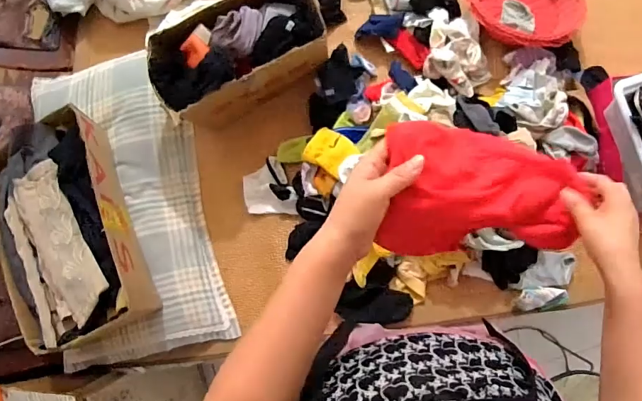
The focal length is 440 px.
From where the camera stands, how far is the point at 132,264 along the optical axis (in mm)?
771

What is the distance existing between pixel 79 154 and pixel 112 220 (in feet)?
0.449

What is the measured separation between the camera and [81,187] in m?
0.730

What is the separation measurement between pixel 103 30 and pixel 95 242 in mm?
632

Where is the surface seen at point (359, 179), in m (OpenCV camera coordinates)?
(0.037, -0.019, 0.413)

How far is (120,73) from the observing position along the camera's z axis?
3.011 ft

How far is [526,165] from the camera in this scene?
45.0cm

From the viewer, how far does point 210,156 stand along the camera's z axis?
0.947 m

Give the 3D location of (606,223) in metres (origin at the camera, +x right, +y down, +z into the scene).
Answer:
(0.285, 0.025, 0.373)

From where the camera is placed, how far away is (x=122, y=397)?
2.791 ft

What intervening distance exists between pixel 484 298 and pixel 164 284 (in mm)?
656

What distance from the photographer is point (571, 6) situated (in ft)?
2.674

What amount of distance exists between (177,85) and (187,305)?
425mm

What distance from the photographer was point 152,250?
86.1 centimetres

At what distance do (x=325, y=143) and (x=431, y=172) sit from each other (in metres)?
0.428

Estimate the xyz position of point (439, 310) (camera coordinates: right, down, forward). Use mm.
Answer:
(231, 223, 837)

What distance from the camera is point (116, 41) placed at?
1028mm
